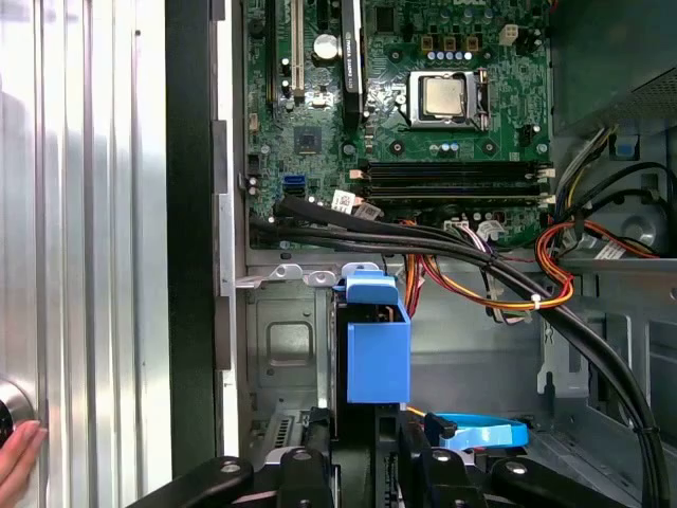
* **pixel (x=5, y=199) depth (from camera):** 13.4 in
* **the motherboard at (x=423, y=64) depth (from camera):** 13.2 in
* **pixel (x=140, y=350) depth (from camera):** 13.6 in
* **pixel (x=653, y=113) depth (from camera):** 11.7 in
